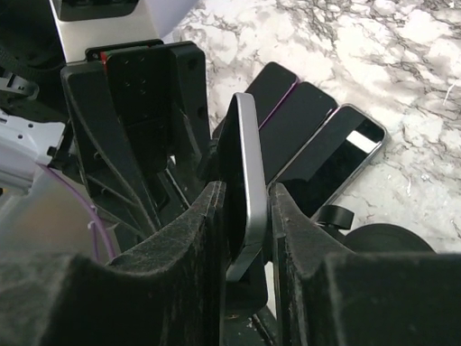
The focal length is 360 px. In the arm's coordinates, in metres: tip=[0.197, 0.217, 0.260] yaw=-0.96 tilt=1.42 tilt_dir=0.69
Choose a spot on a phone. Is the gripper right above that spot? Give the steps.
Phone: pixel (349, 137)
Spot straight below the gripper: (249, 190)
Error right in the image ≈ -0.012 m (as if seen from straight overhead; perspective puts the point's pixel right of the landing spot)
Error up in the image ≈ 0.151 m
Image right, in the arm's axes = (cos(yaw), sin(yaw)) = (cos(-0.96), sin(-0.96)) = (0.574, -0.819)
Image up, in the arm's axes = (-sin(yaw), cos(yaw)) = (0.819, 0.574)
Move = error right × image right + error up × image up = -0.012 × (0.574, -0.819) + 0.151 × (0.819, 0.574) = (0.117, 0.097) m
Target = tip + move = (0.197, 0.217) + (0.117, 0.097) = (0.314, 0.314) m
Length of the move = √(0.117² + 0.097²) = 0.152 m
Lined up (within 0.02 m)? 0.152 ≥ 0.02, so no
